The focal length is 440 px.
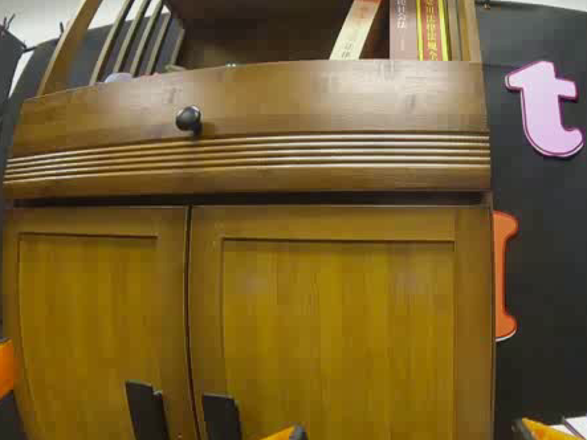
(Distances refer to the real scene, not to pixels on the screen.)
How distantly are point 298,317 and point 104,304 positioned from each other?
21.6cm

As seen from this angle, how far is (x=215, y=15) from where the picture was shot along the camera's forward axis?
2.798 feet

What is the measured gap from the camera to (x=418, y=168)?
0.36 metres

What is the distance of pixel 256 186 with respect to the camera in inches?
15.09

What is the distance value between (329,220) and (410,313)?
0.380 ft

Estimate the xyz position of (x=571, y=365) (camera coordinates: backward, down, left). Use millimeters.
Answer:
(-683, 345, -553)

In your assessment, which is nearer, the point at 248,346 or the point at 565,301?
the point at 248,346

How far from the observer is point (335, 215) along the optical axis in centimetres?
37.2

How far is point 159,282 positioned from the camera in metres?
0.41

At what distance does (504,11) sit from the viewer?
0.90 metres

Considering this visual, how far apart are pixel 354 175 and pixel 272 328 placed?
0.561 feet

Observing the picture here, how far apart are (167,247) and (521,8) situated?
1.10m

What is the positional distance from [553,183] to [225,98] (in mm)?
712

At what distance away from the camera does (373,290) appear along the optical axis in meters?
0.36

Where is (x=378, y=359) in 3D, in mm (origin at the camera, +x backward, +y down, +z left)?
(-346, 139, -70)

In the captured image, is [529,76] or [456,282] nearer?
[456,282]

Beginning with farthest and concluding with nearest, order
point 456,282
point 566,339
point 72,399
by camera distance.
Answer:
point 566,339, point 72,399, point 456,282

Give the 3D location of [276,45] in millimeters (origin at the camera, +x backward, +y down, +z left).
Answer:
(-840, -418, 55)

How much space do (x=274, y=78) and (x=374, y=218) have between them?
0.19 meters

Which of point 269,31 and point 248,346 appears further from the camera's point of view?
point 269,31

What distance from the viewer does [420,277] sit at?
34.7 cm

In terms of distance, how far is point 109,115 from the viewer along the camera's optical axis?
43.5 cm

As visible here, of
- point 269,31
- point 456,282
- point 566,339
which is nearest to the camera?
point 456,282
